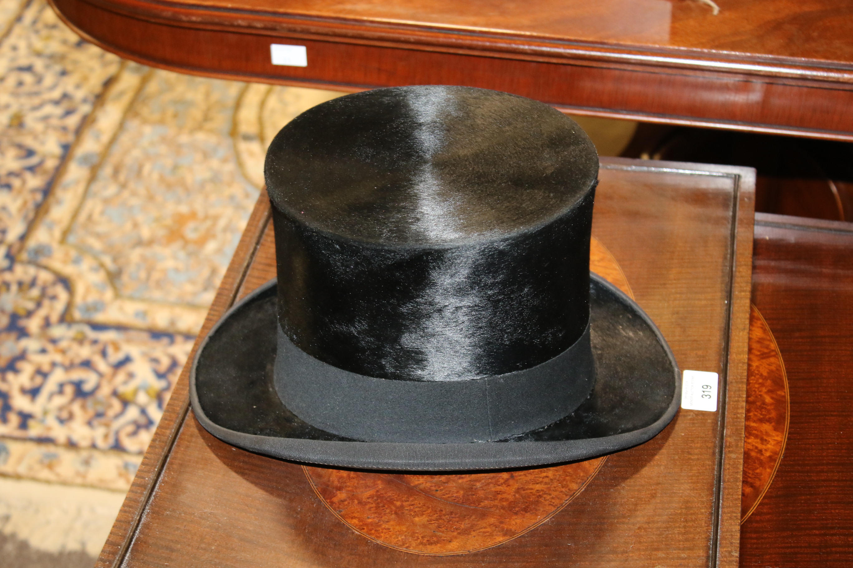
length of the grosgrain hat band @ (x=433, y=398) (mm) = 180
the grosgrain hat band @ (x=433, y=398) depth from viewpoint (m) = 0.756
